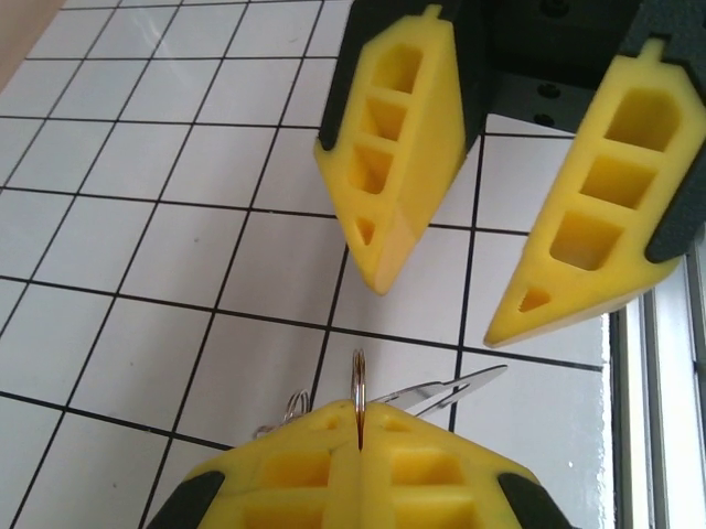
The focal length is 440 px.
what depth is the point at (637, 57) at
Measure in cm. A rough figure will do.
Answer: 8 centimetres.
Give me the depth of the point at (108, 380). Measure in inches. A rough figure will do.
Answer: 14 inches.
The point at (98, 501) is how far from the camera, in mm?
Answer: 312 millimetres.
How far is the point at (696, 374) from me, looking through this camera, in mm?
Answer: 284 millimetres.
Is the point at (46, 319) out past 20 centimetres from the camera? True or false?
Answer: True.
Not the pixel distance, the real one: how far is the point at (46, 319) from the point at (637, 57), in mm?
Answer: 458 millimetres.
